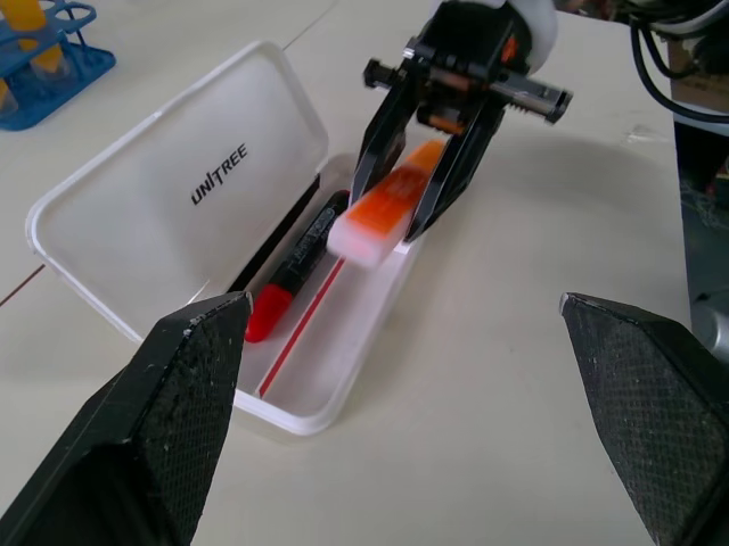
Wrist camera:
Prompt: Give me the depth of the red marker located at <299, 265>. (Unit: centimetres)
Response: 26.7 centimetres

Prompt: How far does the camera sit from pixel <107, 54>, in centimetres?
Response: 43.2 centimetres

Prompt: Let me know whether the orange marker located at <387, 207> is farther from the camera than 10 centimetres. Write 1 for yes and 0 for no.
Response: 1

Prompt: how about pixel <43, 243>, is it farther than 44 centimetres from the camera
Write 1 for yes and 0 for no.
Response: 0

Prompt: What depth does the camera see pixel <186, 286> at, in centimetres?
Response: 24.0 centimetres

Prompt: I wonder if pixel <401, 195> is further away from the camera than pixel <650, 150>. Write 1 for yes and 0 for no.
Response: 0

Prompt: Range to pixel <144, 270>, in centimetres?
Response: 22.0 centimetres

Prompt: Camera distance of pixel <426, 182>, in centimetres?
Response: 22.2 centimetres

